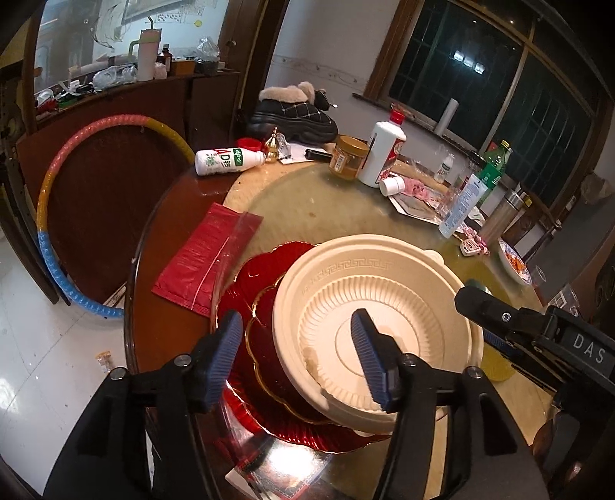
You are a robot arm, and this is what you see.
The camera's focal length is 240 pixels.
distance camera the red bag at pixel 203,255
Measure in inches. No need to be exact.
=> 11 inches
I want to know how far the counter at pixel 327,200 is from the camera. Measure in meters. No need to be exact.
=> 0.47 meters
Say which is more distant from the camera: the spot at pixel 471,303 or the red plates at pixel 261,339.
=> The red plates at pixel 261,339
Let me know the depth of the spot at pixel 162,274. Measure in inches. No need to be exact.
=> 10 inches
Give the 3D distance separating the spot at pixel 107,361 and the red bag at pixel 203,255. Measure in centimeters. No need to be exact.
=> 93 centimeters
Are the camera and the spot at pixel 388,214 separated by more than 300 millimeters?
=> Yes
